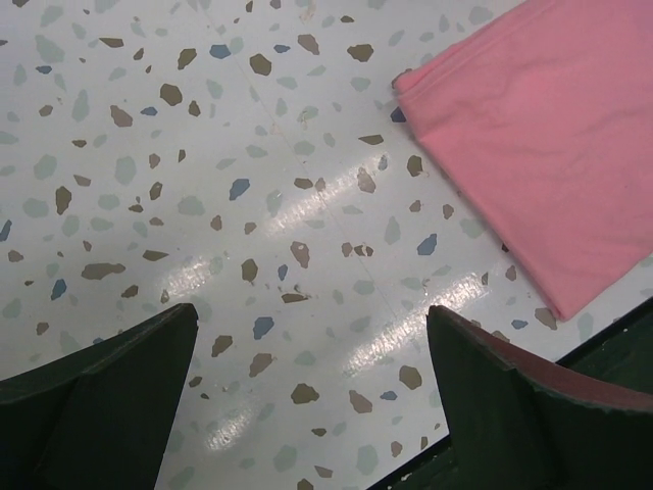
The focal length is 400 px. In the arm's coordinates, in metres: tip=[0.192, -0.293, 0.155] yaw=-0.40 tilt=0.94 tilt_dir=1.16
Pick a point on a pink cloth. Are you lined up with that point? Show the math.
Pink cloth: pixel (532, 111)
Where the gripper would land if lowered vertically: (316, 301)
Error right in the image ≈ 0.159 m
Error up in the image ≈ 0.140 m
Image right, in the arm's axes = (cos(yaw), sin(yaw)) = (cos(-0.40), sin(-0.40)) = (0.921, -0.389)
Image up, in the arm's axes = (-sin(yaw), cos(yaw)) = (0.389, 0.921)
Move = error right × image right + error up × image up = 0.159 × (0.921, -0.389) + 0.140 × (0.389, 0.921) = (0.201, 0.067) m
New position = tip + move = (0.192, -0.293) + (0.201, 0.067) = (0.393, -0.226) m
Length of the move = √(0.201² + 0.067²) = 0.212 m
Lined up (within 0.02 m)? 0.212 ≥ 0.02, so no
